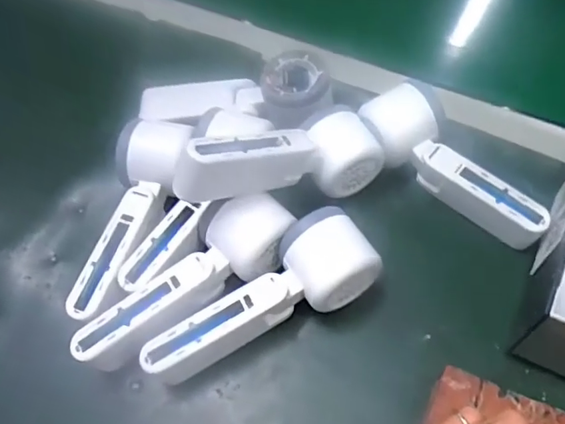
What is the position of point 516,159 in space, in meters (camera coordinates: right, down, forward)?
(0.197, -0.044, 0.419)

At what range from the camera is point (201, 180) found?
0.324 metres

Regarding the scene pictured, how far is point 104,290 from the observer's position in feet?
1.164

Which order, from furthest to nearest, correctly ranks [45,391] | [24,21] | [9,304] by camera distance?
[24,21], [9,304], [45,391]

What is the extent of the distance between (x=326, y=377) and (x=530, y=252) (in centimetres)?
17.9

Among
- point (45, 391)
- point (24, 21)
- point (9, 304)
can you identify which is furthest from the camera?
point (24, 21)

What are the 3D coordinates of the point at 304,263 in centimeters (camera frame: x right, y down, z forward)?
(1.5, 3.4, 34.6)

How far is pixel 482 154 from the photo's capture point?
0.423 metres

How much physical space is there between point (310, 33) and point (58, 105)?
1.438 ft

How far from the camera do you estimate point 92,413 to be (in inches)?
13.57

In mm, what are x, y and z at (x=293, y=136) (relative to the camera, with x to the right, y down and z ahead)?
(8, -54, 364)

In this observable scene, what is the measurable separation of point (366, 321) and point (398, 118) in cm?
15.6

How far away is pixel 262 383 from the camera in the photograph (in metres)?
0.350

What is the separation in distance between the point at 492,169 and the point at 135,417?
1.092ft

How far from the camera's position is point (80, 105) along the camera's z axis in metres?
0.680

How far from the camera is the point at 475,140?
0.421 metres

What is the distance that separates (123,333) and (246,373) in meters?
0.086

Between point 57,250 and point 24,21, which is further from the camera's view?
point 24,21

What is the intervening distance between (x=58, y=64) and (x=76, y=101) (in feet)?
0.179

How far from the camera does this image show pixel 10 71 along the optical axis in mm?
565

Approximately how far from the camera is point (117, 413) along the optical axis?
0.347 meters

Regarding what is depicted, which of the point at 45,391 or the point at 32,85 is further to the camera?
the point at 32,85

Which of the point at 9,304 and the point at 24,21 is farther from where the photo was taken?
the point at 24,21
